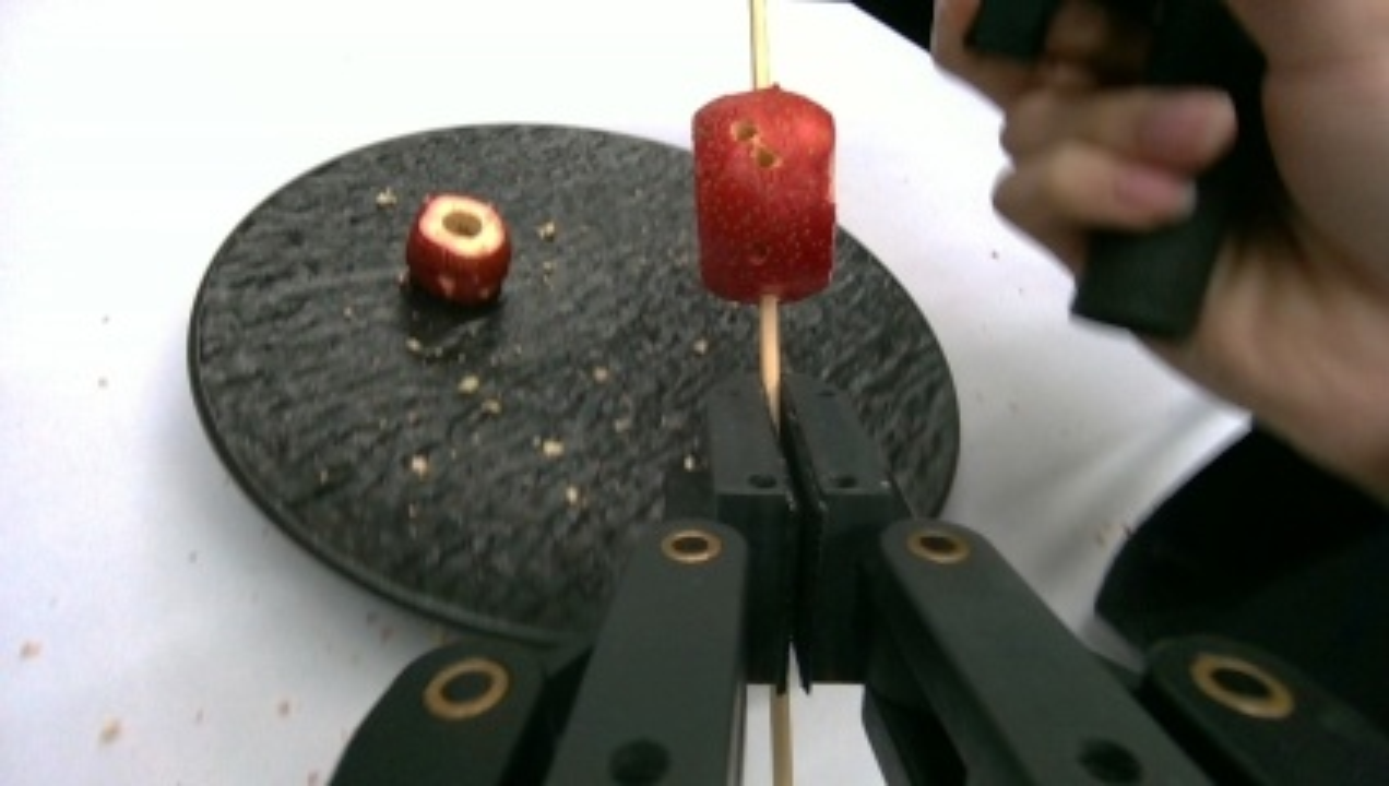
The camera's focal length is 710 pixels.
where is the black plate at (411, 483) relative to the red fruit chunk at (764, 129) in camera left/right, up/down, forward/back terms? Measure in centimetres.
7.2 to the left / 5.3 down / 6.9 forward
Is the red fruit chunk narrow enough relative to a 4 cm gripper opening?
yes
